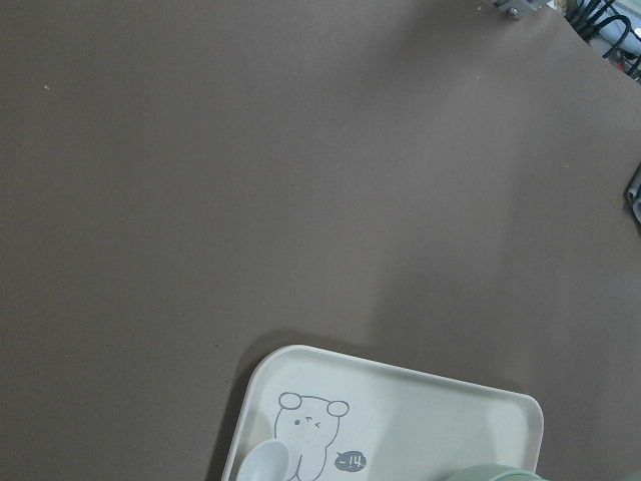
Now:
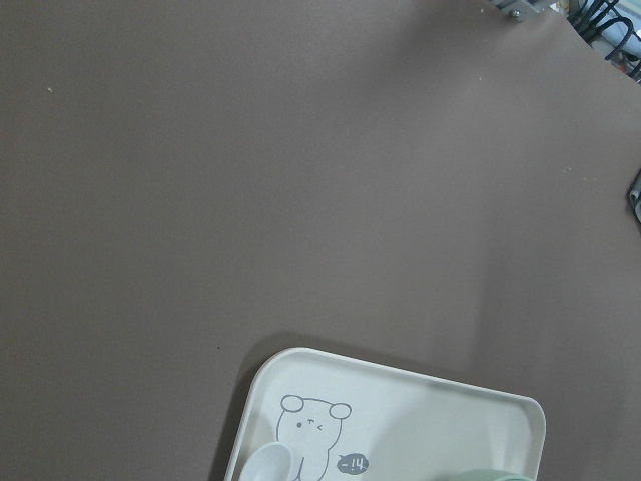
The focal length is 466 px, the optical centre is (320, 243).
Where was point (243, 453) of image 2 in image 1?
[241, 450]
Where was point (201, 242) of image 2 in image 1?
[199, 239]
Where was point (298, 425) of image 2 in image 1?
[296, 422]
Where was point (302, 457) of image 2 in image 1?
[300, 454]
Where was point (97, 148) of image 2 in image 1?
[94, 146]
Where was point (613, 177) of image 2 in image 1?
[611, 175]
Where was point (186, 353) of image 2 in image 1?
[184, 350]
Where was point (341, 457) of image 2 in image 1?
[339, 454]
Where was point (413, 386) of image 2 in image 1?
[411, 383]
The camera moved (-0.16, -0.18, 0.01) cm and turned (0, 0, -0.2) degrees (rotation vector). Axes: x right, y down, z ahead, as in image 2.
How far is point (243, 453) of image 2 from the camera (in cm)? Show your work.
In image 1: (241, 450)
Lens distortion: small
Corrected for the turn = (241, 450) rotated by (0, 0, 0.2) degrees = (240, 450)
Disparity in x = 240 - 243 = -3 px, too small to triangulate
Depth by eye ≈ 31.3 cm
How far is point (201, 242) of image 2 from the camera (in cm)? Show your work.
In image 1: (199, 239)
Lens distortion: small
Corrected for the turn = (199, 239) rotated by (0, 0, 0.2) degrees = (199, 239)
Disparity in y = 239 - 242 = -3 px, too small to triangulate
Depth by eye ≈ 30.4 cm
